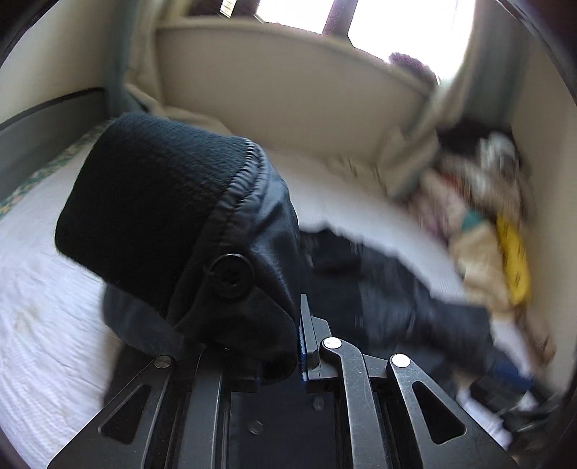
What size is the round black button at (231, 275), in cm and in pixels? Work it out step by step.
True size ≈ 1.2 cm
Opposite edges: (215, 260), (247, 291)
Apparent size = √((247 − 215)² + (291 − 260)²) = 45 px
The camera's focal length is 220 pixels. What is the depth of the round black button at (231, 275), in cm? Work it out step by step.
Distance = focal length × true size ÷ apparent size = 220 × 1.2 ÷ 45 = 5.9 cm
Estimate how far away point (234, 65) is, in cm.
63.3
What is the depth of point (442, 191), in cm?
60.8
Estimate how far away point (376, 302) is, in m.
0.34
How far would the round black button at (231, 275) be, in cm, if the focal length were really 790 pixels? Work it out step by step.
Distance = focal length × true size ÷ apparent size = 790 × 1.2 ÷ 45 = 21.1 cm
